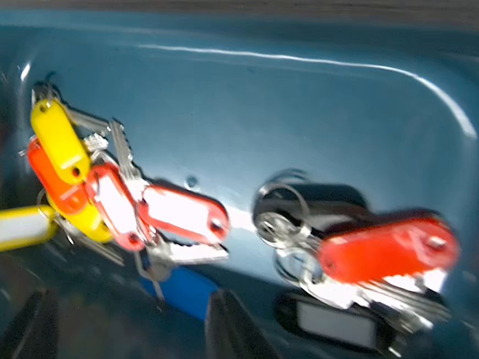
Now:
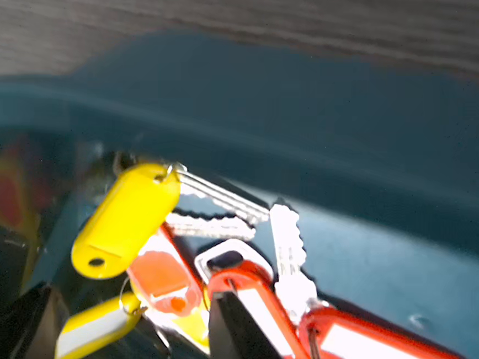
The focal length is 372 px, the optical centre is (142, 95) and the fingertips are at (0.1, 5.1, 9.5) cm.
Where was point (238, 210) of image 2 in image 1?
[96, 130]
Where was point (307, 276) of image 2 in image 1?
[134, 165]
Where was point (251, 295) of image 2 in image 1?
[106, 181]
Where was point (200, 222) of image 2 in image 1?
[79, 139]
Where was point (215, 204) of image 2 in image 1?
[86, 128]
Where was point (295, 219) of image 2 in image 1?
[122, 128]
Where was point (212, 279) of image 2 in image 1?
[88, 176]
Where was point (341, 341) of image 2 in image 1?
[158, 204]
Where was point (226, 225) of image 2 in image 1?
[93, 141]
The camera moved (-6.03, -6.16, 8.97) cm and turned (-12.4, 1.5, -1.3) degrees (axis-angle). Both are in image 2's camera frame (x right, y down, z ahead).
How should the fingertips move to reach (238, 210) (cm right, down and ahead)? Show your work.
Same point in image 1: (96, 130)
Lens distortion: small
Corrected for the turn = (96, 130) rotated by (12.4, -1.5, 1.3) degrees = (86, 48)
Parallax in y = 48 - 210 = -162 px
Pixels from centre = 48 - 95 = -47 px
Depth = (focal length * move down - pixels from centre * move ahead) / parallax = (372 * (-6.16) - (-47) * 8.97) / (-162) = (-2291.52 - (-421.59)) / (-162) = -1869.93 / (-162) = 11.5 cm
Right of the camera: about 3.0 cm
Down from the camera: about 3.3 cm
From the fingertips = (right, down, depth) - fingertips = (3.0, 3.3, 11.5) - (0.1, 5.1, 9.5) = (2.9, -1.8, 2.0) cm
Between the fingers? no
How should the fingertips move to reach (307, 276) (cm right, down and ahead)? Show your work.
Same point in image 1: (134, 165)
Lens distortion: small
Corrected for the turn = (134, 165) rotated by (12.4, -1.5, 1.3) degrees = (124, 83)
Parallax in y = 83 - 276 = -193 px
Pixels from centre = 83 - 95 = -12 px
Depth = (focal length * move down - pixels from centre * move ahead) / parallax = (372 * (-6.16) - (-12) * 8.97) / (-193) = (-2291.52 - (-107.64)) / (-193) = -2183.88 / (-193) = 11.3 cm
Right of the camera: about 5.0 cm
Down from the camera: about 5.1 cm
From the fingertips = (right, down, depth) - fingertips = (5.0, 5.1, 11.3) - (0.1, 5.1, 9.5) = (4.9, 0.0, 1.8) cm
Between the fingers? no
